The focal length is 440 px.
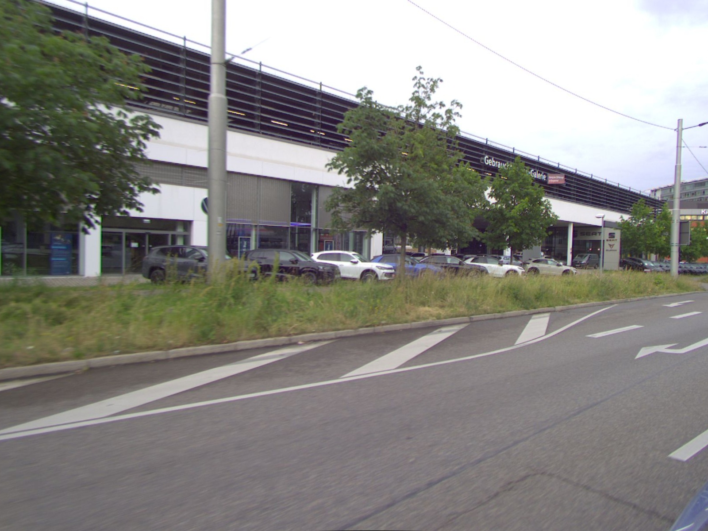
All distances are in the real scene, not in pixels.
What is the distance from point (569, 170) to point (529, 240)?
1156 inches

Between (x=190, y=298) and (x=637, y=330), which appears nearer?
(x=190, y=298)

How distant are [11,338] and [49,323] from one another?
147 cm

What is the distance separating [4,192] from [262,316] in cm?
646

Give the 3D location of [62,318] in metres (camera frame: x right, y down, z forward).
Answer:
(-4.90, 0.85, 7.62)

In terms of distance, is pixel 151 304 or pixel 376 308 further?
pixel 376 308

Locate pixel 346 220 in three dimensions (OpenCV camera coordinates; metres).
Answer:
(-0.26, -1.53, 15.52)

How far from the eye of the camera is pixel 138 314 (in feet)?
26.0

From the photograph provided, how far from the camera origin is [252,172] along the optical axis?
2741 centimetres

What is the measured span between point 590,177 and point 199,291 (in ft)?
213

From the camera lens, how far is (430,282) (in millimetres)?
14232

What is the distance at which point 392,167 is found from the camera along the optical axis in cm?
1123

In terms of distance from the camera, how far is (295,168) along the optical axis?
29387mm

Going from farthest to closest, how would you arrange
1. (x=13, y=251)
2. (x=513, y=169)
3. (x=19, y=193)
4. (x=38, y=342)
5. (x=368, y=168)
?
1. (x=513, y=169)
2. (x=13, y=251)
3. (x=368, y=168)
4. (x=19, y=193)
5. (x=38, y=342)

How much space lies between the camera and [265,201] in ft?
93.8

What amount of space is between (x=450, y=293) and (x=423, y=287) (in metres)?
0.99

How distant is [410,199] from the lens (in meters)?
11.8

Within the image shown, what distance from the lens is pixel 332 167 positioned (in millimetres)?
12589

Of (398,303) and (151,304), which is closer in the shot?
(151,304)

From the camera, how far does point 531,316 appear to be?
12.9m

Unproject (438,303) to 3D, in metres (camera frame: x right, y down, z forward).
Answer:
(2.47, 1.07, 12.81)

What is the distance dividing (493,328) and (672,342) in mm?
3538

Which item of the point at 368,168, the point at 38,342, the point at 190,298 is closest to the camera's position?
the point at 38,342
